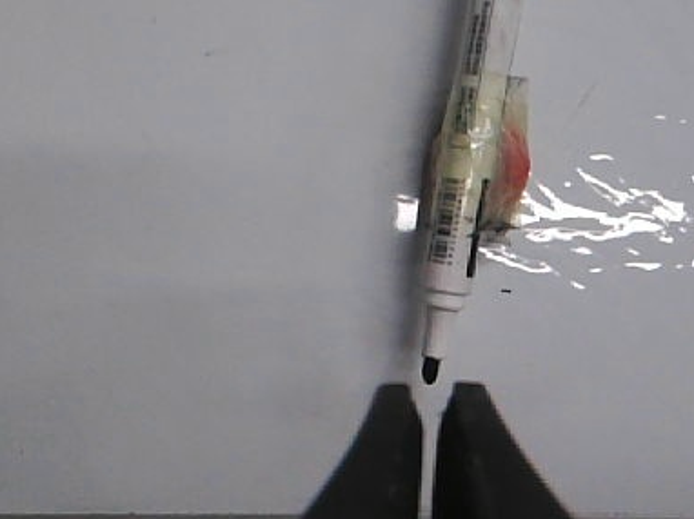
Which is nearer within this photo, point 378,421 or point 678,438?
point 378,421

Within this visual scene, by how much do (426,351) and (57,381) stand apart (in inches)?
4.10

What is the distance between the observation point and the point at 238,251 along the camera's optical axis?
264 millimetres

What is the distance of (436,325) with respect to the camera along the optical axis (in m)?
0.246

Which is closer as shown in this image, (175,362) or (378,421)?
(378,421)

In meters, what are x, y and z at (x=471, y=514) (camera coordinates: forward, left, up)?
(0.084, -0.012, -0.023)

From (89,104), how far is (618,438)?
0.185 m

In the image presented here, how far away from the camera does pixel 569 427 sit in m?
0.273

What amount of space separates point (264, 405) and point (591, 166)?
12.1 cm

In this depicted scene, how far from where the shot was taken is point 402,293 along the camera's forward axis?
267mm

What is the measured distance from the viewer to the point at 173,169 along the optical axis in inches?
10.32

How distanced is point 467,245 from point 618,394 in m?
0.074

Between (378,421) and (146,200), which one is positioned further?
(146,200)

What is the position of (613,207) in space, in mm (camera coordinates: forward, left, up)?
(267, -81, 16)

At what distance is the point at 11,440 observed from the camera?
266 mm

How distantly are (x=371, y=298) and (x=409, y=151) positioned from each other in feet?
0.148

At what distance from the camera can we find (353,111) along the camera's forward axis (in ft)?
0.861

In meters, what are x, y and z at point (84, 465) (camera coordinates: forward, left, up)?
(0.267, 0.073, -0.057)

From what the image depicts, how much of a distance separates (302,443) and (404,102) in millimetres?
105

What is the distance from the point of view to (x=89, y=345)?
0.869ft

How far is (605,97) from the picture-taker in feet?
0.868
